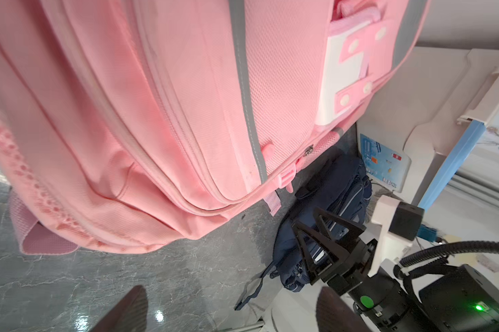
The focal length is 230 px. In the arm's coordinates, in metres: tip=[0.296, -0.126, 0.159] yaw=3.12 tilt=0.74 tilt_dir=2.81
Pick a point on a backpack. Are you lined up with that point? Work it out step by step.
Backpack: at (144, 110)
Spot straight below the gripper: (132, 176)
Error right in the picture ≈ 0.015 m
Error up in the picture ≈ 0.044 m
Picture right, in the arm's axes = (cos(yaw), sin(yaw)) = (cos(3.12), sin(3.12)) = (-1.000, 0.022)
Picture up, in the arm's axes = (-sin(yaw), cos(yaw)) = (-0.022, -1.000)
Move = error right × picture right + error up × picture up = 0.015 × (-1.000, 0.022) + 0.044 × (-0.022, -1.000) = (-0.016, -0.044) m
Target = tip + move = (0.296, -0.126) + (-0.016, -0.044) = (0.280, -0.170) m
Length of the move = √((-0.016)² + (-0.044)²) = 0.047 m
Lined up (within 0.02 m)? 0.047 ≥ 0.02, so no
